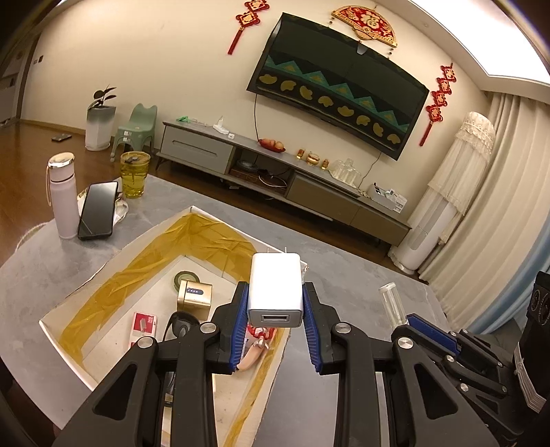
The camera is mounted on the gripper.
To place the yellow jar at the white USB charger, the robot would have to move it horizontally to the right in the image.
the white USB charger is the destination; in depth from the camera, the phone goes closer
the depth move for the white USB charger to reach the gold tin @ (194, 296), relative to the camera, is farther
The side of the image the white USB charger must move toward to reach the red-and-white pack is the left.
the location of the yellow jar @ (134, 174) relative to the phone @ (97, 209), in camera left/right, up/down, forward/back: 3 cm right, 10 cm up and 10 cm forward
